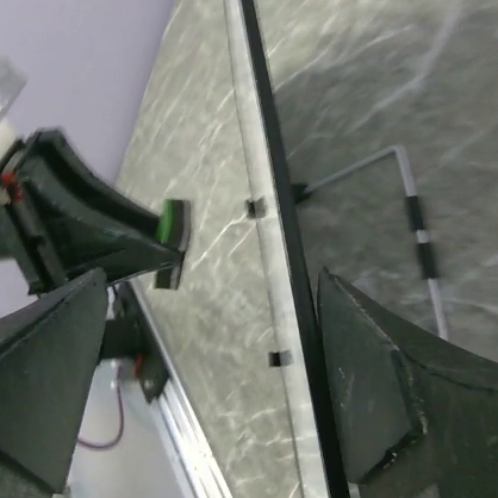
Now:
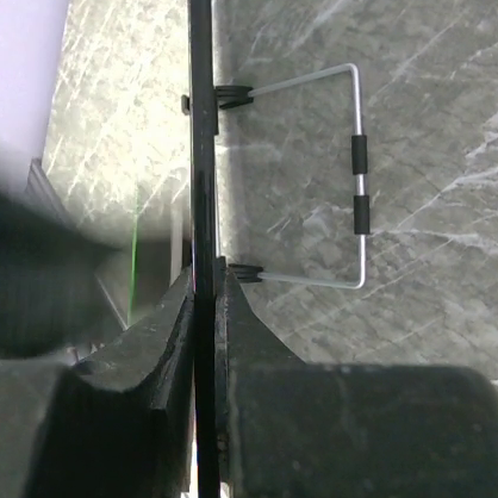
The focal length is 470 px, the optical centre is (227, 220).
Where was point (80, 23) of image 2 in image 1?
[160, 89]
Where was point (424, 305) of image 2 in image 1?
hidden
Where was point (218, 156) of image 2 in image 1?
[277, 217]
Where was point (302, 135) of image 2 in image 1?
[356, 204]
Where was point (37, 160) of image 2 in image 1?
hidden
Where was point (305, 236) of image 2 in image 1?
hidden
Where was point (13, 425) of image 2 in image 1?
on the gripper
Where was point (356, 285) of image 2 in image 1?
hidden
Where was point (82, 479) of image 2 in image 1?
on the gripper
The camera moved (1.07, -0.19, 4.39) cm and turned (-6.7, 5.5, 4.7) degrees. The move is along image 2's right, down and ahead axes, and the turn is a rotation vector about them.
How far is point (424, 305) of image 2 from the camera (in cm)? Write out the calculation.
Same point in image 1: hidden, so can't triangulate
Depth by eye ~ 28.9 cm
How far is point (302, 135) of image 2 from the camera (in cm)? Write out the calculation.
Same point in image 1: (356, 204)
Lens distortion: small
Corrected for the turn = (356, 204) rotated by (6.7, -5.5, -4.7) degrees = (306, 141)
Disparity in y = 141 - 135 = 6 px, too small to triangulate
Depth by eye ~ 35.3 cm
